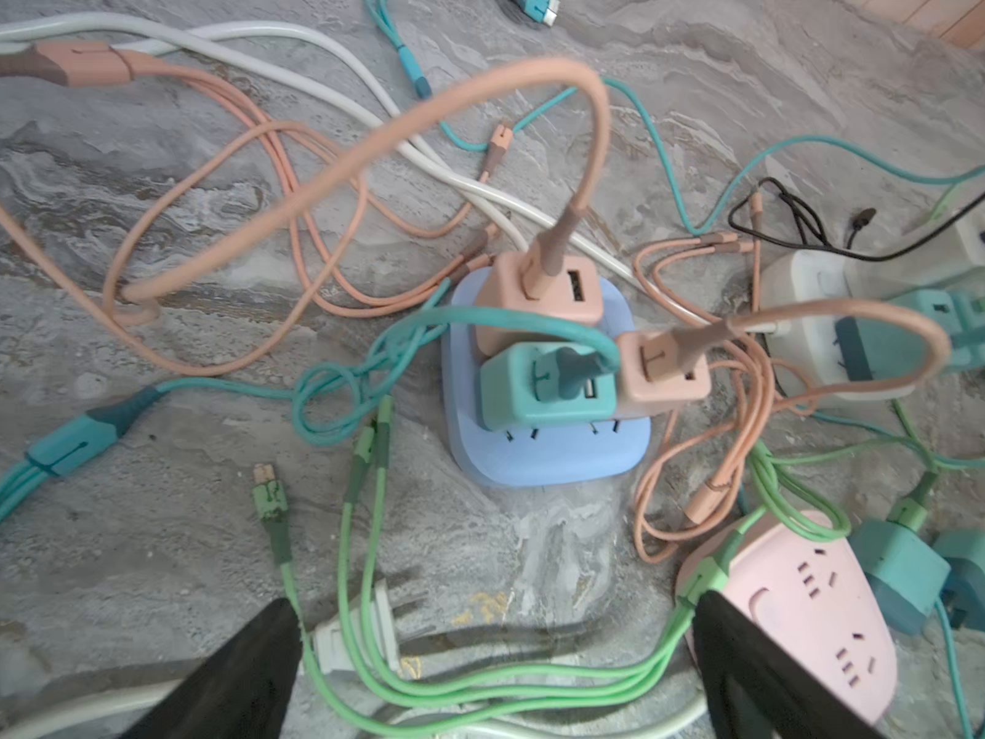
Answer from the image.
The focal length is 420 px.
**Question:** Considering only the vertical axis of the image, is the peach plug located at x=538, y=300 down or up from the blue socket located at x=550, y=447?
**Answer:** Up

**Question:** keeping the gripper still, which horizontal direction in the frame should the blue socket located at x=550, y=447 go to line up with it?
**Answer:** Left

**Question:** Would going 0.2 meters forward take the gripper's fingertips beyond the peach plug located at x=538, y=300? (yes/no)
**Answer:** Yes

**Question:** Is it true that the teal plug located at x=538, y=390 is within 0.016 meters of the gripper's pointing axis? (yes/no)
**Answer:** No

**Question:** On which side of the peach plug located at x=538, y=300 do the gripper's jaws appear in the photo, left or right?
**Answer:** Left

